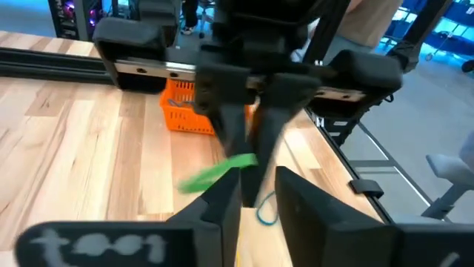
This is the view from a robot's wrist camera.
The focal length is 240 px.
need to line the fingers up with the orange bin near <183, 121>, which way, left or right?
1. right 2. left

2

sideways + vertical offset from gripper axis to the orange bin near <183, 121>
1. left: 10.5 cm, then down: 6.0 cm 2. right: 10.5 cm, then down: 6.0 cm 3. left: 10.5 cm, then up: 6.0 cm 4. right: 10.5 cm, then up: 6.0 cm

1

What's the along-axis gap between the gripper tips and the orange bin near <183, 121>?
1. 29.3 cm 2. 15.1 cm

1

